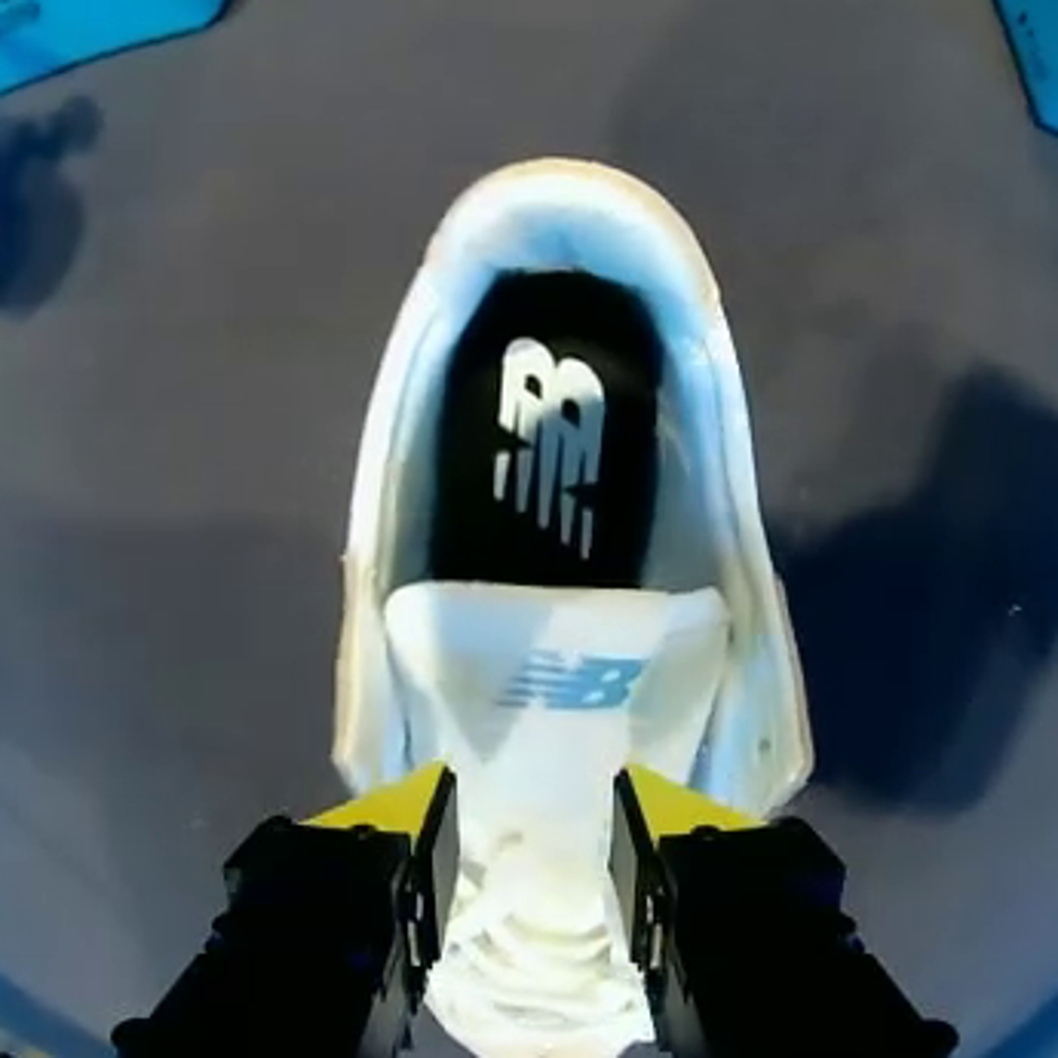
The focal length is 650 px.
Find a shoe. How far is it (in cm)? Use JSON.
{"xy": [565, 611], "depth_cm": 11.7}
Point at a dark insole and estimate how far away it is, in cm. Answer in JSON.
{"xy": [544, 498], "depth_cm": 17.4}
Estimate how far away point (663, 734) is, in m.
0.121
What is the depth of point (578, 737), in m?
0.121
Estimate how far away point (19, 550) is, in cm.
22.3
